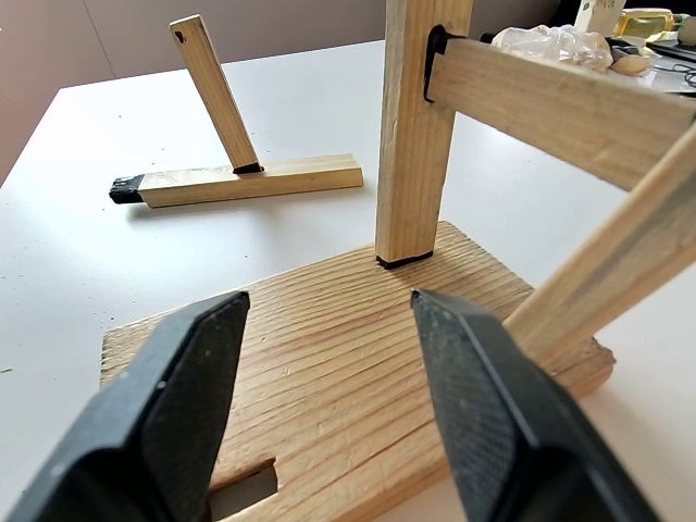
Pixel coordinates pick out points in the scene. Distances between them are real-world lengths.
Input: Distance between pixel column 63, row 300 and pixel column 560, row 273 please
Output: 29.1 cm
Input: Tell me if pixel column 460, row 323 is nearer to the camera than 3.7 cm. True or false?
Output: False
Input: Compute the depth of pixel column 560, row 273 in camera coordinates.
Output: 10.0 cm
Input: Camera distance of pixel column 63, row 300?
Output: 23.0 cm
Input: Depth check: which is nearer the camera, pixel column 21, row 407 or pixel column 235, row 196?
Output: Pixel column 21, row 407
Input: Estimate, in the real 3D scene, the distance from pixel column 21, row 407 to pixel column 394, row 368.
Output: 20.1 cm
